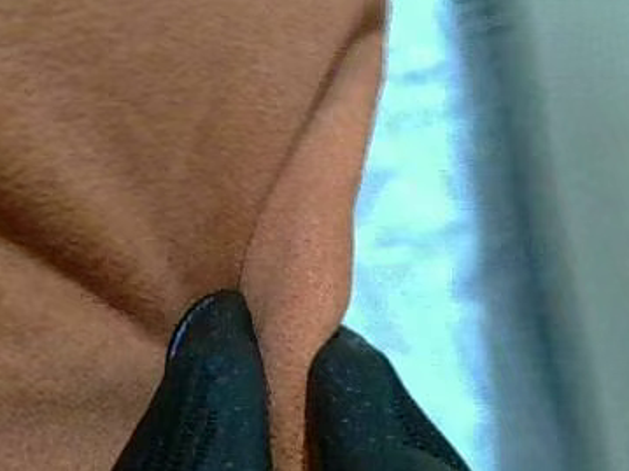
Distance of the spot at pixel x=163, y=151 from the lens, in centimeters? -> 8.7
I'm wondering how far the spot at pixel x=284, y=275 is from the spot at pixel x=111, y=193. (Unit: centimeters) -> 2.2
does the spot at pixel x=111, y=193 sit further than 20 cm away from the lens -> No
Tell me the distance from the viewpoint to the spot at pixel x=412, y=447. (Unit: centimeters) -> 6.6
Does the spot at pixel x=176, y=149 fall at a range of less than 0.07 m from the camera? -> No
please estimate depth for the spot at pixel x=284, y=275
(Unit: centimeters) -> 8.5
